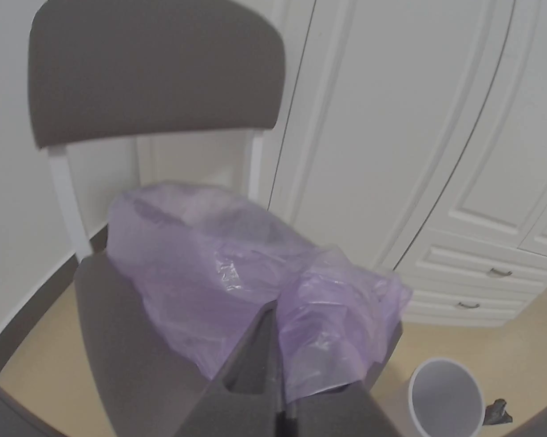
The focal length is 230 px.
(1) camera to the surface at (300, 50) distance pls
Solution: 36.5 cm
(2) Order the surface at (144, 93) and the surface at (354, 7) by distance to the camera: which is closest?
Solution: the surface at (144, 93)
(3) checking depth order, the surface at (132, 149) or the surface at (338, 101) nearer the camera?
Solution: the surface at (338, 101)
(4) how far away is the surface at (405, 129) from the surface at (300, 50)
Solution: 26.7 cm
(5) What distance separates the surface at (221, 152) from the camera?
Solution: 52.2 cm
(6) Quick one: depth of the surface at (405, 129)?
Solution: 40.8 cm
